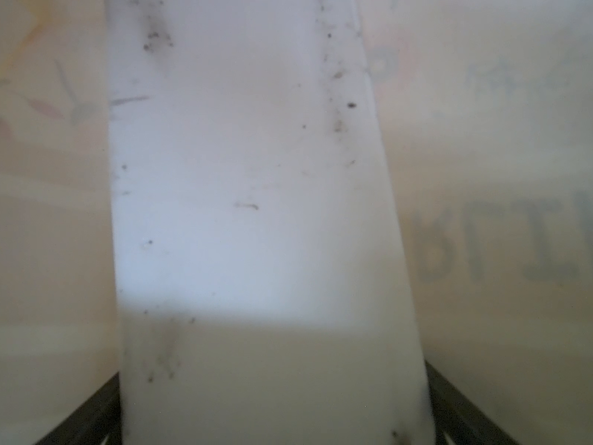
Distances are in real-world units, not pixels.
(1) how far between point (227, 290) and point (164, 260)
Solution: 2.1 centimeters
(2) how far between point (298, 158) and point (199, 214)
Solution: 3.5 centimeters
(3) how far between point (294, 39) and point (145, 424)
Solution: 12.1 centimeters
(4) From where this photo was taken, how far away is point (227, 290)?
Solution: 7.2 centimeters
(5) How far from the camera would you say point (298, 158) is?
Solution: 8.0 centimeters
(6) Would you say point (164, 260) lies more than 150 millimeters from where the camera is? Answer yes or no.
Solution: no
